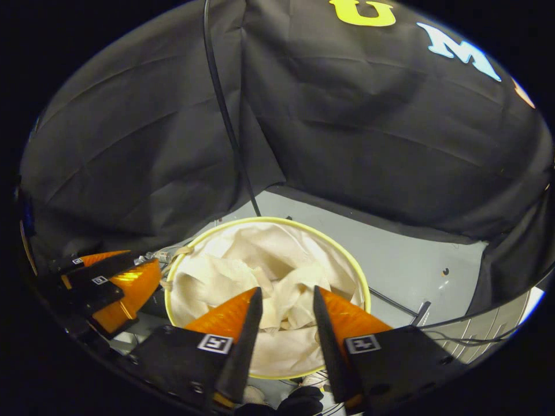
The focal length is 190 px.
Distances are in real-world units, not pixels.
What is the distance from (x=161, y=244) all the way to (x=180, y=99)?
862 millimetres

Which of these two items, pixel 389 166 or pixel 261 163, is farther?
pixel 261 163

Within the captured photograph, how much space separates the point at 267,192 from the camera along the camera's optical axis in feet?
3.877

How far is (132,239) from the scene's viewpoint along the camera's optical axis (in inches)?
28.77

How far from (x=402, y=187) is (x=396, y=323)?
704 mm

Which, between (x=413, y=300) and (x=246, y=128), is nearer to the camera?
(x=413, y=300)

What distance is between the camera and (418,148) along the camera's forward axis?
56.2 centimetres

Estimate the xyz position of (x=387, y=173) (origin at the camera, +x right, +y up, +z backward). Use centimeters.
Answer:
(49.9, 18.6, -72.3)

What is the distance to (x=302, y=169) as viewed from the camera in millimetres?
927

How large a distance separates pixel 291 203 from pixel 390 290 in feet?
2.515

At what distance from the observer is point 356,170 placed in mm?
801

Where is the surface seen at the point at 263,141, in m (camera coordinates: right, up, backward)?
(-0.075, 0.380, -0.882)

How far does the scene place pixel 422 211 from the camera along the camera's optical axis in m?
0.731

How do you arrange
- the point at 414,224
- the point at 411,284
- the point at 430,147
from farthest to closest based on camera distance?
the point at 414,224 > the point at 411,284 > the point at 430,147

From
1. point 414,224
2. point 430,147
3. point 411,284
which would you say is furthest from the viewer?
point 414,224

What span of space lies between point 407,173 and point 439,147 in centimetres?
21.2

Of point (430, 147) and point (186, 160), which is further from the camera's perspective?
point (186, 160)

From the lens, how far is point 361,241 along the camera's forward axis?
2.749 feet

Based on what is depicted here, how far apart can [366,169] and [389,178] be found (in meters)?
0.123

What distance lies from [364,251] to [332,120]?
0.702m

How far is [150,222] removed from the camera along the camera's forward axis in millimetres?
792

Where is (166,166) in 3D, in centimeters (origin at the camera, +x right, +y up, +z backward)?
(-55.1, 23.7, -77.9)

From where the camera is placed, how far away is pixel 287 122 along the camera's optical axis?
780mm
